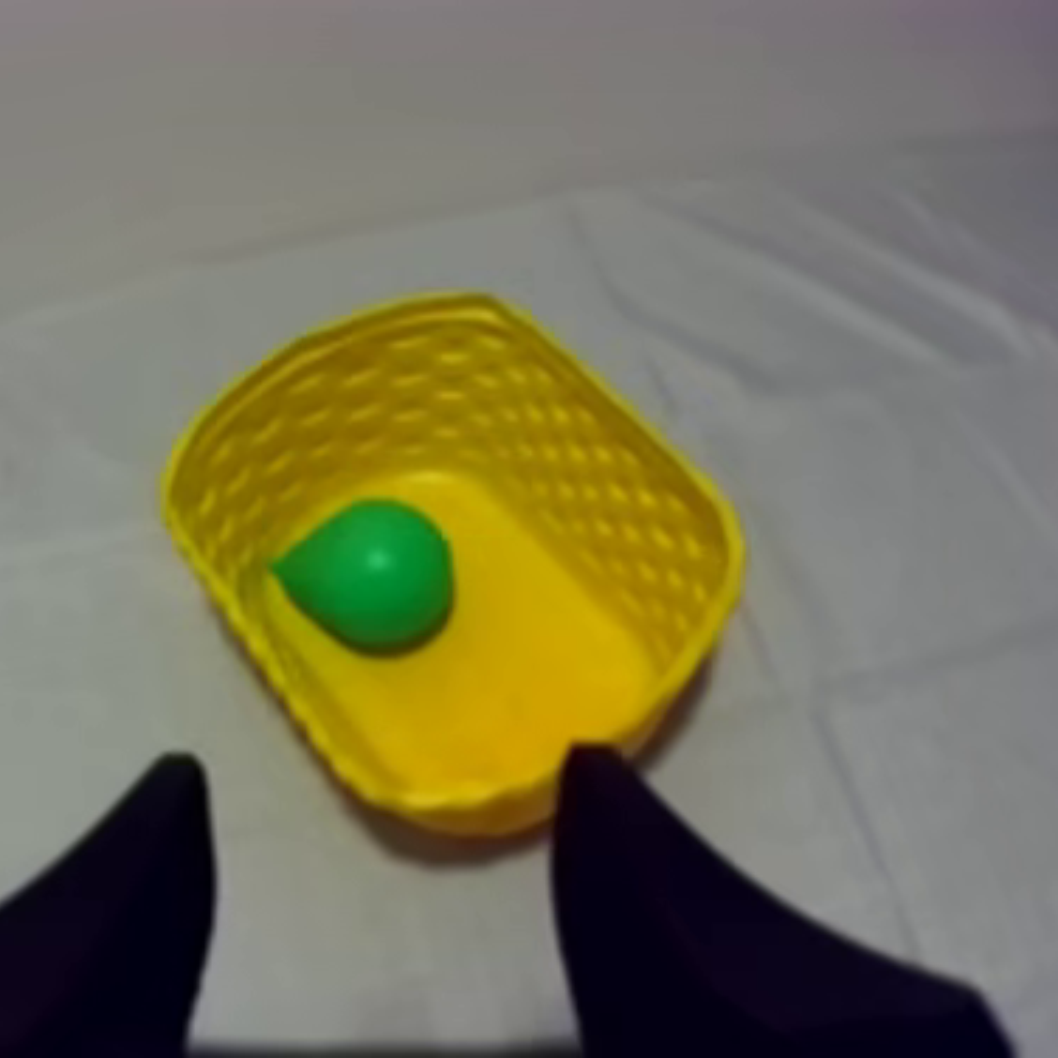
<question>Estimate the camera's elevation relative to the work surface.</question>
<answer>44.1 centimeters</answer>
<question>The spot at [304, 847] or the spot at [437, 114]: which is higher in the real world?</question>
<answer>the spot at [437, 114]</answer>
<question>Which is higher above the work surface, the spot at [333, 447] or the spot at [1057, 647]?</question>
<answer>the spot at [333, 447]</answer>
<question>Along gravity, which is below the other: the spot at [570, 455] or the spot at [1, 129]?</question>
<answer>the spot at [570, 455]</answer>
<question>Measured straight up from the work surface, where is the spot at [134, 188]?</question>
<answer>5.9 centimeters</answer>
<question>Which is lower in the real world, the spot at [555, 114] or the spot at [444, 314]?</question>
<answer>the spot at [555, 114]</answer>
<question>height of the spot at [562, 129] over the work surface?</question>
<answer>4.1 centimeters</answer>
